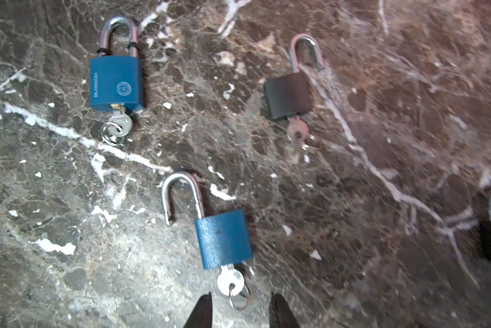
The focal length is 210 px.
If I tell you to grab whichever is farther left in the image, which do you take, the larger blue padlock at column 116, row 81 or the silver key at column 230, row 281?
The larger blue padlock
Which of the black padlock at column 289, row 96 or the larger blue padlock at column 116, row 81 could be slid left, as the camera sees it, without getting any closer to the other?
The larger blue padlock
